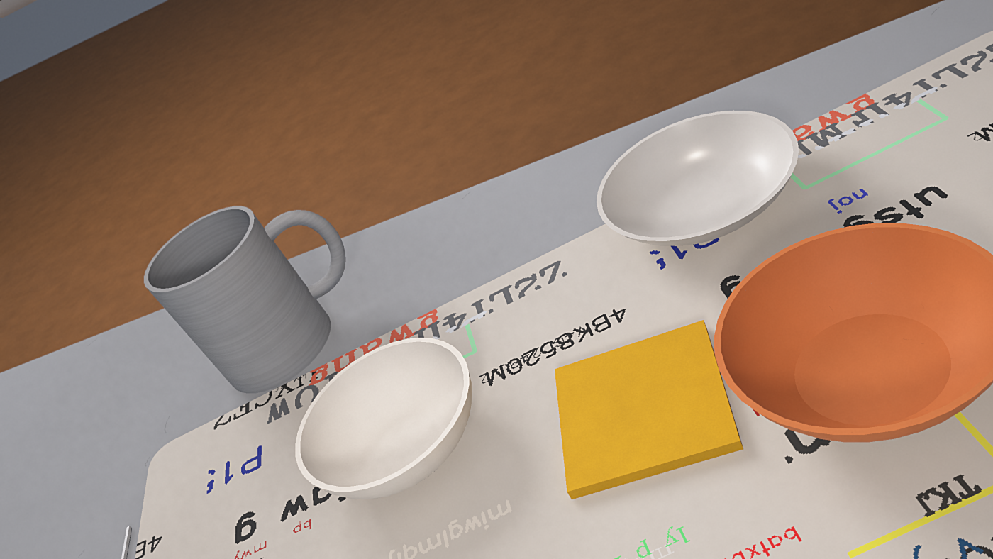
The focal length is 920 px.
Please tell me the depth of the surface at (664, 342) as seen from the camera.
46.7 cm.
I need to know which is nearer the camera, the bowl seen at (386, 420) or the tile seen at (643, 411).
The tile sits closer.
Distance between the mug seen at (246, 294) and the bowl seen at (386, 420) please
About 12.0 cm, straight-line.
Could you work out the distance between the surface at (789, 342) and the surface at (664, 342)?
Roughly 6.3 cm in a straight line.
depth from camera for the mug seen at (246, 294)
That's 55.7 cm.
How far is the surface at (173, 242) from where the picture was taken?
The surface at (173, 242) sits about 59.8 cm away.
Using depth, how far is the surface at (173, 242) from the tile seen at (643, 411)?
Just about 33.3 cm.
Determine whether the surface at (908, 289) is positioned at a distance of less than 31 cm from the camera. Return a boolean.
False
